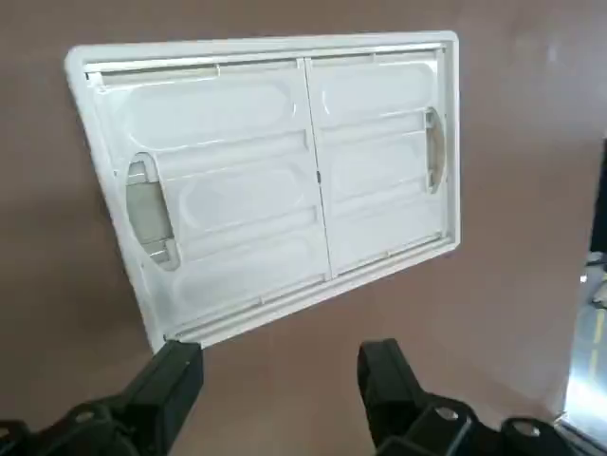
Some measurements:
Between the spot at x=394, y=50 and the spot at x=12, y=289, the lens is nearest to the spot at x=12, y=289.
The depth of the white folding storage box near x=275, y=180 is 15 in.
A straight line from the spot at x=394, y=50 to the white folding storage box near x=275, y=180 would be 8 in long.
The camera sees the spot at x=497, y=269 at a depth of 26 in.
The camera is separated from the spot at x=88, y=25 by 12 in.
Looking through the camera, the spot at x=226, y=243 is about 15 in away.
